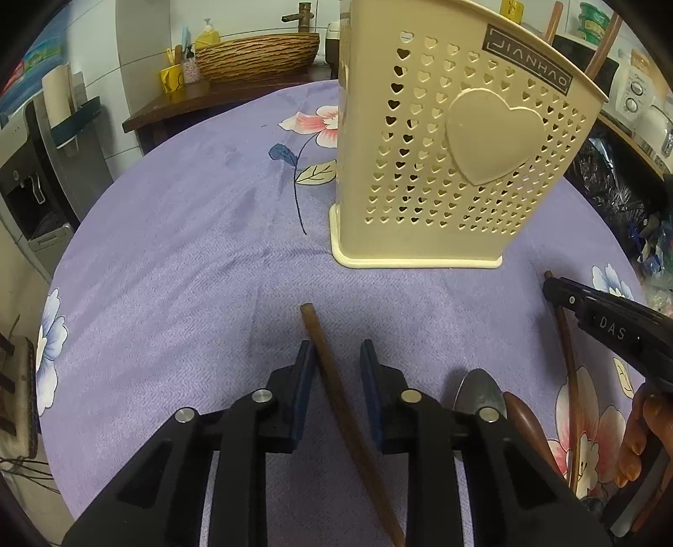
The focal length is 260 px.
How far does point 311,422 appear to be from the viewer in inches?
4.25

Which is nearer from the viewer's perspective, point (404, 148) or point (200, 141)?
point (404, 148)

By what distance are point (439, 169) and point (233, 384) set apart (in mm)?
143

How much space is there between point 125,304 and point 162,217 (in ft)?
0.28

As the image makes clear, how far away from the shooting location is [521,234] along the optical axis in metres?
0.20

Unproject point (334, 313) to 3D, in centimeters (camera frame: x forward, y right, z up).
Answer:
(14.2, -0.2, -1.7)

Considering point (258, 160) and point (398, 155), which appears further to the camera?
point (258, 160)

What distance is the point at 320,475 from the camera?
9.3cm

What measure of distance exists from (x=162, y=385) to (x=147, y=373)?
14 millimetres

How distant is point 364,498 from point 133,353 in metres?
0.15

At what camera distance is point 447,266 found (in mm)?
165

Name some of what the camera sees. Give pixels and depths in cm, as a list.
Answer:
- tabletop [189, 253]: 15.7 cm

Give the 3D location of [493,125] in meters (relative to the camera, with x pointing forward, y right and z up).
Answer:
(0.080, 0.066, 0.067)

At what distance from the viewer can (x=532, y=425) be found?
0.296 feet

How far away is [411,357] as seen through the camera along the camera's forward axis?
0.427 feet

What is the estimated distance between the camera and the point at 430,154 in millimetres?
97

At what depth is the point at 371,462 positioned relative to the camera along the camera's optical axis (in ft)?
0.32

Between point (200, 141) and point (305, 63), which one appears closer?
point (200, 141)
